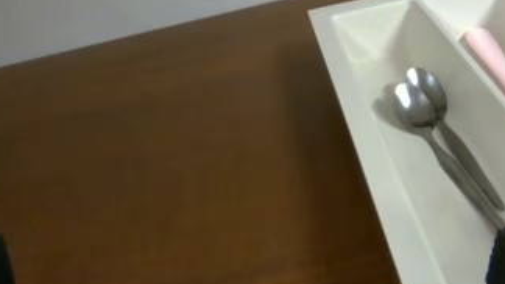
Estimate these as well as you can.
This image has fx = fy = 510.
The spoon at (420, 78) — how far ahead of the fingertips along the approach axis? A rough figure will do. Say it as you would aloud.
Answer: twenty-seven centimetres
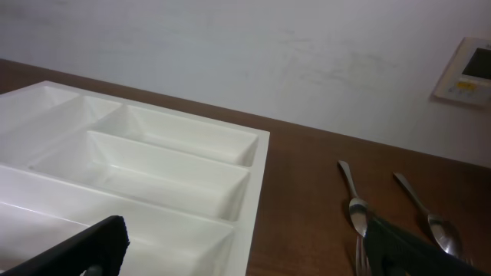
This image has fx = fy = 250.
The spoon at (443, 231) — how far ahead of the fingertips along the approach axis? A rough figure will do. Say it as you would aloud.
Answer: nineteen centimetres
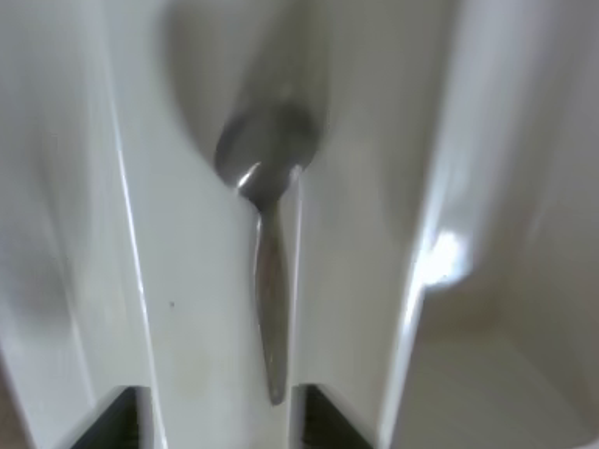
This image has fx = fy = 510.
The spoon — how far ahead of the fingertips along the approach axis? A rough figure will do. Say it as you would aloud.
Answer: seven centimetres
